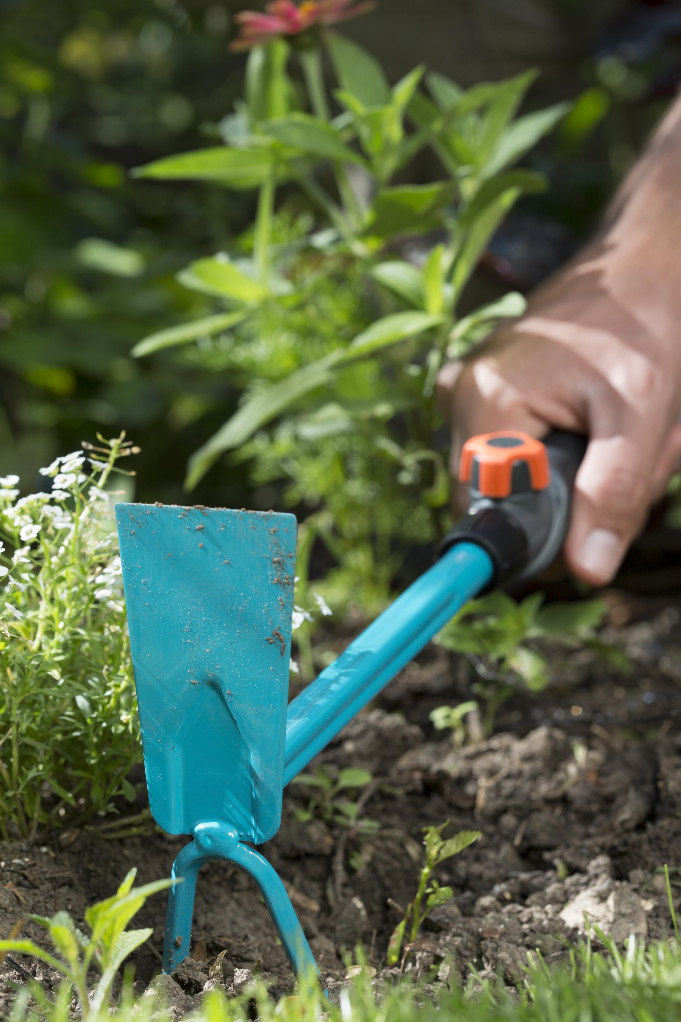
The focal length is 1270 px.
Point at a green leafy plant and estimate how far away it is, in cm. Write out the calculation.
Location: (353, 243)
Opposite edges: (325, 595), (365, 51)
Size in the image = √((365 - 325)² + (595 - 51)²) = 545 px
Physical size ≈ 27.0 cm
Distance = focal length · physical size / size in the image = 1270 · 27.0 / 545 = 62.9 cm
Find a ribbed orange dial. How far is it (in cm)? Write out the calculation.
Location: (504, 463)
Opposite edges: (461, 463), (548, 465)
Size in the image = √((548 - 461)² + (465 - 463)²) = 87 px
Physical size ≈ 3.7 cm
Distance = focal length · physical size / size in the image = 1270 · 3.7 / 87 = 54.0 cm
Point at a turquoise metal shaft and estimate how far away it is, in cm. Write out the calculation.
Location: (382, 653)
Opposite edges: (284, 782), (482, 549)
Size in the image = √((482 - 284)² + (782 - 549)²) = 306 px
Physical size ≈ 11.2 cm
Distance = focal length · physical size / size in the image = 1270 · 11.2 / 306 = 46.5 cm
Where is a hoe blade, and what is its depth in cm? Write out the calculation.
Location: (210, 660)
Opposite edges: (201, 510), (241, 838)
Size in the image = √((241 - 201)² + (838 - 510)²) = 330 px
Physical size ≈ 11.2 cm
Distance = focal length · physical size / size in the image = 1270 · 11.2 / 330 = 43.1 cm
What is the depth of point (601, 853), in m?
0.503
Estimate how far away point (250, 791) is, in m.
0.430
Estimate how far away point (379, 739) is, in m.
0.565
